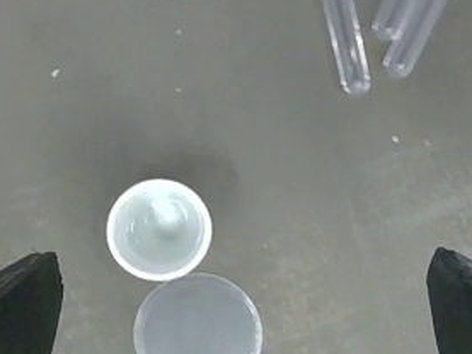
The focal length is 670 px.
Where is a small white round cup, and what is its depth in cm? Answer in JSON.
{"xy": [157, 223], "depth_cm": 30.4}
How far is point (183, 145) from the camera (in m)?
0.33
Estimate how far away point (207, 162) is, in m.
0.33
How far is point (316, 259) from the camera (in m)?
0.33
